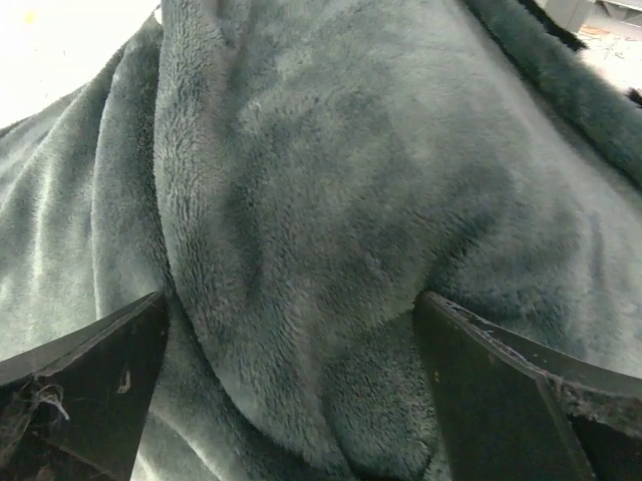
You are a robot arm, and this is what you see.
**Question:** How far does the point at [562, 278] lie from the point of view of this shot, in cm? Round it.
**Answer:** 13 cm

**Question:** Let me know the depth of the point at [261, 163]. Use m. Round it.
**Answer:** 0.14 m

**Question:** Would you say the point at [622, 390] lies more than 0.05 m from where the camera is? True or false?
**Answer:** true

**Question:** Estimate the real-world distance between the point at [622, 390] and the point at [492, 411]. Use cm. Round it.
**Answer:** 3 cm

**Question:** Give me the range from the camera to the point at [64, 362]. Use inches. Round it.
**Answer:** 3 in

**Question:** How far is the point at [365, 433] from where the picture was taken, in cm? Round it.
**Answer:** 13 cm

